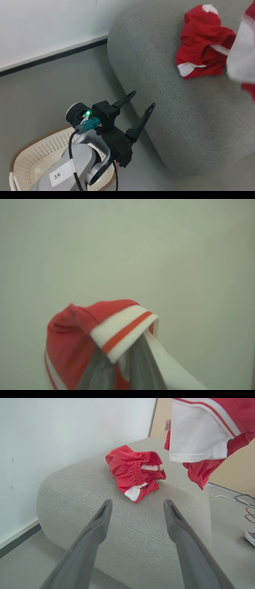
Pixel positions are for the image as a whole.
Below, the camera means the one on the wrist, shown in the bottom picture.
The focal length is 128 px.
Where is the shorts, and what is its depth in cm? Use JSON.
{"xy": [133, 469], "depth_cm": 33.7}
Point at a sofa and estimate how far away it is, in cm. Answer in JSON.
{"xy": [86, 485], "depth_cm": 37.0}
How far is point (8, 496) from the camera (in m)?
0.416
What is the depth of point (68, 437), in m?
0.541
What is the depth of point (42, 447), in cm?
46.1
